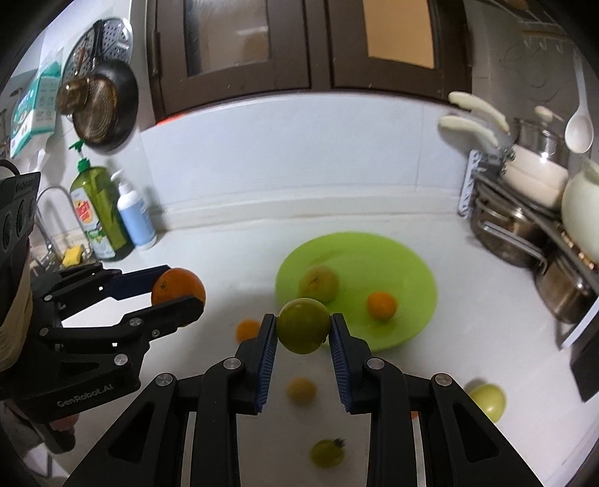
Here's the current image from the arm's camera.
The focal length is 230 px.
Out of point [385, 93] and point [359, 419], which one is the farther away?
Given point [385, 93] and point [359, 419], the farther one from the lens is point [385, 93].
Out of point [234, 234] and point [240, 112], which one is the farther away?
Given point [234, 234] and point [240, 112], the farther one from the lens is point [234, 234].
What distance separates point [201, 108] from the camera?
Judging by eye, point [201, 108] is 383mm from the camera.
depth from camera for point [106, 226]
The depth of point [106, 226] is 356mm.
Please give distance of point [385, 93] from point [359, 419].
The Euclidean distance from point [385, 93] to point [359, 419] measures 549mm.
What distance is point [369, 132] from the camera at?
The depth of point [369, 132] is 380mm.
